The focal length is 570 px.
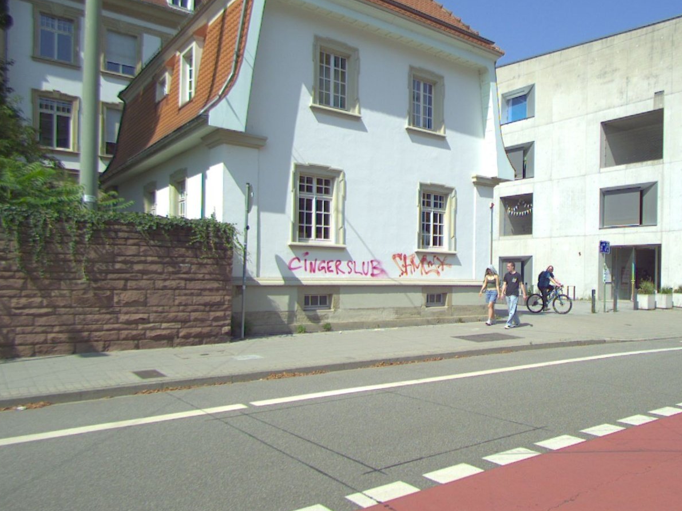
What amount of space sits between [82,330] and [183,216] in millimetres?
3360

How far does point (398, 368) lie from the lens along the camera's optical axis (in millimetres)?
9381

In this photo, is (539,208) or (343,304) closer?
(343,304)

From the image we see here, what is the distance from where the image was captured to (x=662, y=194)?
2661cm

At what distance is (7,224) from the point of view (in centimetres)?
981

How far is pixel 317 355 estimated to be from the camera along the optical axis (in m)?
10.1

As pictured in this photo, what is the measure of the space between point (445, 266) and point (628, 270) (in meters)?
19.8

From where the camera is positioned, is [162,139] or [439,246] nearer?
[162,139]

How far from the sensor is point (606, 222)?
96.7ft

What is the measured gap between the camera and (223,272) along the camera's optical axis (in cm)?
1181

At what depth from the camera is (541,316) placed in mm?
17775

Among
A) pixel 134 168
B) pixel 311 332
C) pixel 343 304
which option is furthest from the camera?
pixel 134 168

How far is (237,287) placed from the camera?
41.9 ft

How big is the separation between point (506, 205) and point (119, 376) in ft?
103

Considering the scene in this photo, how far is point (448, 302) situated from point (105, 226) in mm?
9349

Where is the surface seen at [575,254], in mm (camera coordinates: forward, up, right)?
(30786, 82, 13225)

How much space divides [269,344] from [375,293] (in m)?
4.26

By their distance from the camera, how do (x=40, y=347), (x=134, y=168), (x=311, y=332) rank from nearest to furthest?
(x=40, y=347), (x=311, y=332), (x=134, y=168)

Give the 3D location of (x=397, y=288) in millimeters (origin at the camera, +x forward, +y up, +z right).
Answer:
(15194, -863, 1546)

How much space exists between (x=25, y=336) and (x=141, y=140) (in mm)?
10448

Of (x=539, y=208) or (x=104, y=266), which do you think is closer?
(x=104, y=266)

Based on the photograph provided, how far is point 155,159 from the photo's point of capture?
1670 centimetres

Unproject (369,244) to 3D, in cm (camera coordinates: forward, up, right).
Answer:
(1486, 27, 76)
